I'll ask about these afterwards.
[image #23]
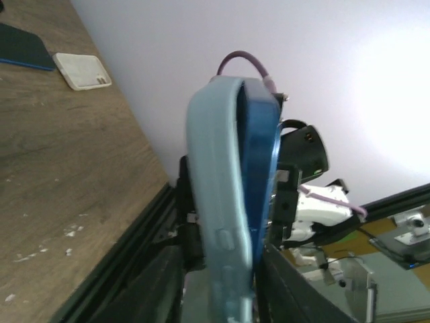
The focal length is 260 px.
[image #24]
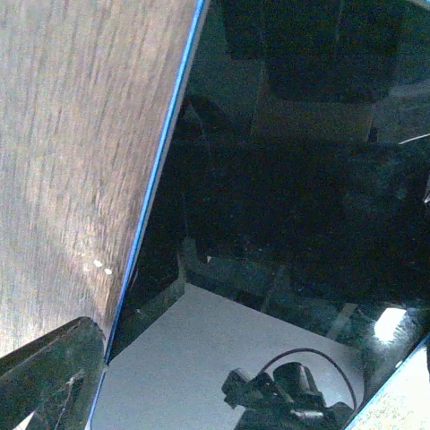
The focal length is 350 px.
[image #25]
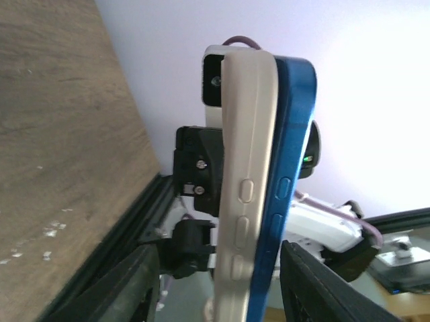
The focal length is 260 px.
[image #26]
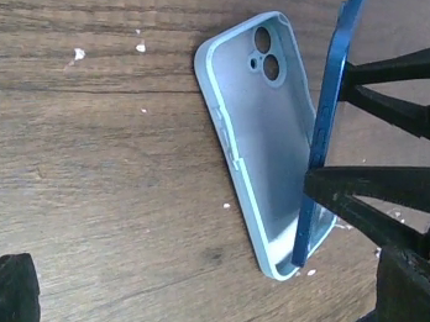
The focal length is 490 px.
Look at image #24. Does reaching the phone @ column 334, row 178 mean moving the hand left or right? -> right
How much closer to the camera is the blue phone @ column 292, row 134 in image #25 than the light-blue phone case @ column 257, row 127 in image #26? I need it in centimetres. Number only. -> 21.5
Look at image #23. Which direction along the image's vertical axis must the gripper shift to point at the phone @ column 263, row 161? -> up
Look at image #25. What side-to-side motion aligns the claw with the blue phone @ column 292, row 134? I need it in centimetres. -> right: 1.9
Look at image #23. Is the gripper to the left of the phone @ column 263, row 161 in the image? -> Yep.
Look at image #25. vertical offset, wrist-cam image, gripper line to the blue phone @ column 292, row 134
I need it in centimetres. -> up: 4.9
